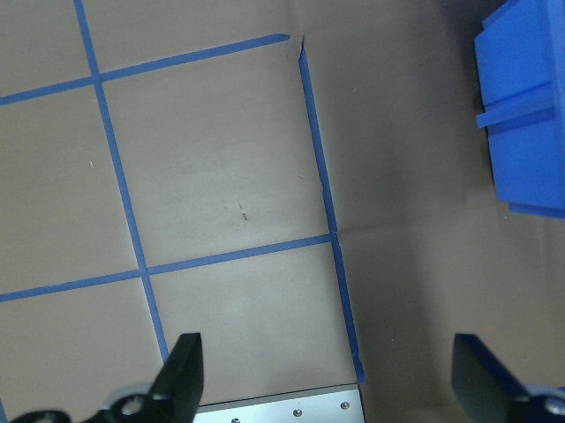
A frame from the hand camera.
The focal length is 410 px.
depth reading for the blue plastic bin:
14.0 inches.
